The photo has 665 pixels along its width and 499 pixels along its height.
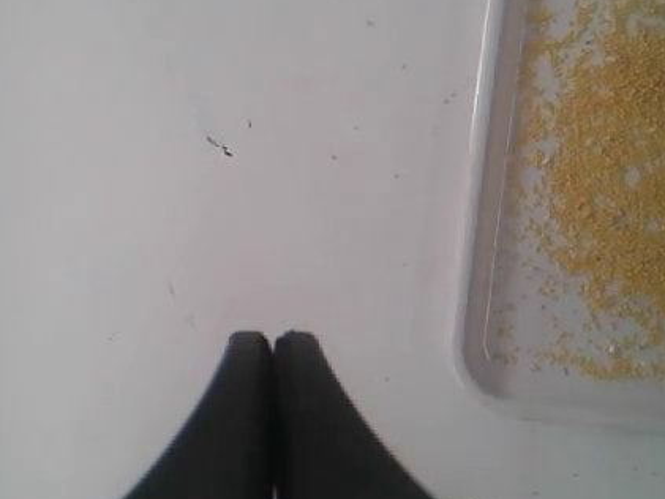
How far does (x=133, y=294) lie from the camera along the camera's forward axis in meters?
0.347

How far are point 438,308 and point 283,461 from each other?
26.7 cm

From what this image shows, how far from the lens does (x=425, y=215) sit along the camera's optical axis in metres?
0.347

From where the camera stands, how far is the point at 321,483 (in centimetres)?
7.9

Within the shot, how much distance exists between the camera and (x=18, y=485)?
35.9 cm

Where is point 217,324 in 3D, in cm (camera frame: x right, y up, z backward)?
(-5.2, -3.4, -35.1)

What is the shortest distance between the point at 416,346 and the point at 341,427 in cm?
26.9

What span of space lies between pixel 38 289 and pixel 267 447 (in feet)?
0.933

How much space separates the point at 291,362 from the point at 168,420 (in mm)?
268

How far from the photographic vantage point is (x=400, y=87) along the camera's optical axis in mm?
337

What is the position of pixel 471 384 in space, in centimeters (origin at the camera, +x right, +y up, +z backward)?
(6.0, -5.8, -35.4)

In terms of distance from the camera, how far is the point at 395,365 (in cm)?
35.7

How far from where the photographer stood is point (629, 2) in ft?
1.087

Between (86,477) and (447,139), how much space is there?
0.734 ft

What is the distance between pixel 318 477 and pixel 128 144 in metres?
0.280

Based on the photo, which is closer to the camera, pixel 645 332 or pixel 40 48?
pixel 40 48

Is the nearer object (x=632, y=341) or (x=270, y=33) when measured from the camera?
(x=270, y=33)

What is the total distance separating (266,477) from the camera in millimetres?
87

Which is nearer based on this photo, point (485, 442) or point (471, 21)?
point (471, 21)

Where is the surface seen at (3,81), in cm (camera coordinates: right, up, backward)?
(-14.5, 7.4, -33.0)

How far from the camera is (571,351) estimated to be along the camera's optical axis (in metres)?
0.359
